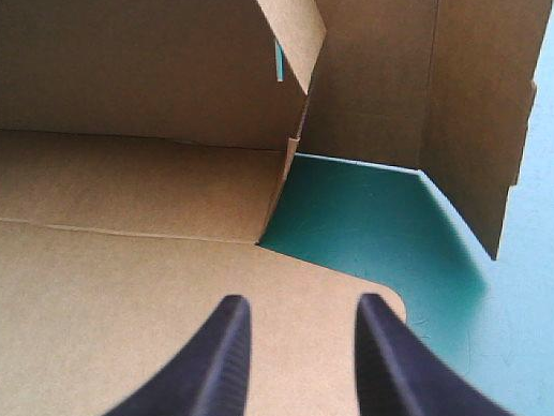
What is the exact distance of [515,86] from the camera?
236mm

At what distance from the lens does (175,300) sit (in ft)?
1.05

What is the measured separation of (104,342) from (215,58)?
177 millimetres

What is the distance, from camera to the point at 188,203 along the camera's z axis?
0.38 m

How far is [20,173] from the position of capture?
40.9cm

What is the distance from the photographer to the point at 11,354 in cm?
30.0

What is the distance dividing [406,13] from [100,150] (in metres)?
0.26

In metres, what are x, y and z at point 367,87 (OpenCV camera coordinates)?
(0.057, -0.076, 0.332)

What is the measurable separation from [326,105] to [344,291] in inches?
4.90

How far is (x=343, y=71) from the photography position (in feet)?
1.07

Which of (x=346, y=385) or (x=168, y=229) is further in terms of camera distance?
(x=168, y=229)

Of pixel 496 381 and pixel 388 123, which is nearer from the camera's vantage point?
pixel 496 381

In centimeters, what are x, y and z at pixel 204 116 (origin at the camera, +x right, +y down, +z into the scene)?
(-5.2, -6.6, 37.8)

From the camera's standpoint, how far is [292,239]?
0.35 m

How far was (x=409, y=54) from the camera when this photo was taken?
0.31 metres

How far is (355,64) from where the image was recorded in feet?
1.05

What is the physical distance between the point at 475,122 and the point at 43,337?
26.7cm

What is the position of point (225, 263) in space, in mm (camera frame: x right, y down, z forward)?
(-32, 35, 337)

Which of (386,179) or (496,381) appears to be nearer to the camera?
(496,381)

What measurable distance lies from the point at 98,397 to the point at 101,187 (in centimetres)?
16.4

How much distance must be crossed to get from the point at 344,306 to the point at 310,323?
0.02 metres
